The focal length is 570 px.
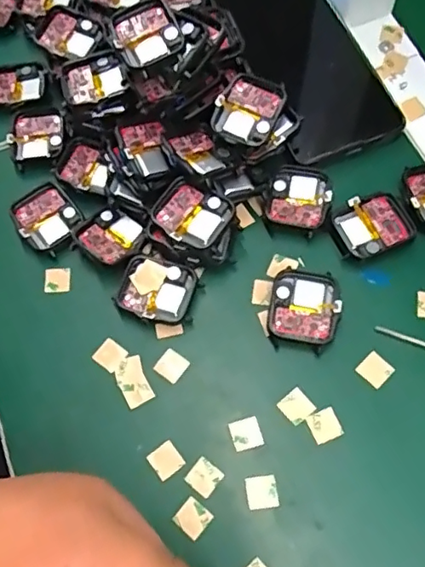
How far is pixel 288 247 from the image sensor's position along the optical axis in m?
0.347

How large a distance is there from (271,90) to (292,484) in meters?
0.229

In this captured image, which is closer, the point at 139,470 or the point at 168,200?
the point at 139,470

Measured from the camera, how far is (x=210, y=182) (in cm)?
32.8

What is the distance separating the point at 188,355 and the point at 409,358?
12.2 centimetres

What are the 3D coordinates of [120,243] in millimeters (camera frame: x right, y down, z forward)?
(-57, -24, 344)

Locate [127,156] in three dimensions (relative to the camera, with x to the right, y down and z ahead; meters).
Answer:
(-0.051, -0.075, 0.334)

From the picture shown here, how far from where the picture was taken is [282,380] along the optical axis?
0.314m

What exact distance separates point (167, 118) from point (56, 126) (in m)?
0.082

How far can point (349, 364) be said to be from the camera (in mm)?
317

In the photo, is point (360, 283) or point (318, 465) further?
point (360, 283)

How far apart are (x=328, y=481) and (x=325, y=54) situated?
12.30 inches

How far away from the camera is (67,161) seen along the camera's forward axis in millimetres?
365

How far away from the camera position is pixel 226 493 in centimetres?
29.2

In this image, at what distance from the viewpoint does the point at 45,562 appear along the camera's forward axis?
205 mm

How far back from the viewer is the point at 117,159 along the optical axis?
34.0 cm

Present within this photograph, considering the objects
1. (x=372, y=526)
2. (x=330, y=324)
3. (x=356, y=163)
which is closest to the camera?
(x=372, y=526)

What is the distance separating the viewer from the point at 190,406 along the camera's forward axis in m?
0.310

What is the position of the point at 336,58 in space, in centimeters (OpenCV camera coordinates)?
(9.3, -17.0, 43.5)

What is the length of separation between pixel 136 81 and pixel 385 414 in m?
0.246

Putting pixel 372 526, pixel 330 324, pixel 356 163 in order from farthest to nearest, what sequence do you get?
pixel 356 163 → pixel 330 324 → pixel 372 526

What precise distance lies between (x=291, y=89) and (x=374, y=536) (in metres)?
0.327

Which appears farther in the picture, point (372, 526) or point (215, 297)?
point (215, 297)
